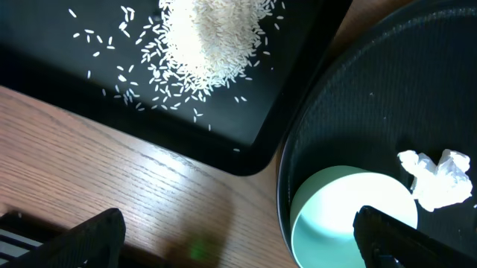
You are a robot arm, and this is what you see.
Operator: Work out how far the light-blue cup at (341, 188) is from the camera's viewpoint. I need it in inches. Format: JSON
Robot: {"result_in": 10.0}
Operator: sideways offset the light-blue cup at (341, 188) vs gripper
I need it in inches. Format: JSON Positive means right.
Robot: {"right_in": 4.2}
